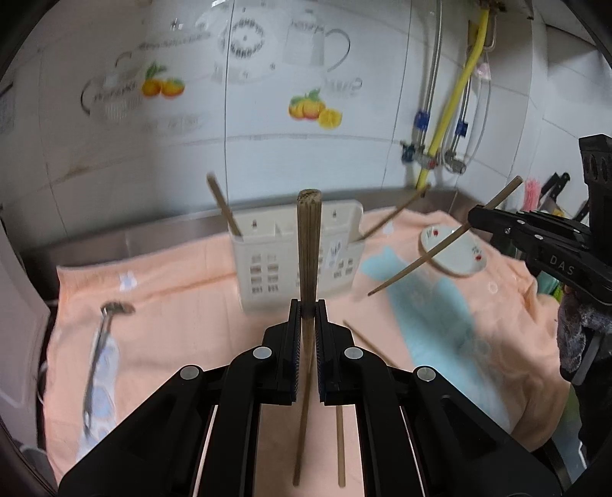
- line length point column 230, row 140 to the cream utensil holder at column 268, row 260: 19 cm
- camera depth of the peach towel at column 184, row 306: 33 cm
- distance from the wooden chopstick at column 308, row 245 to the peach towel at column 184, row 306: 33 cm
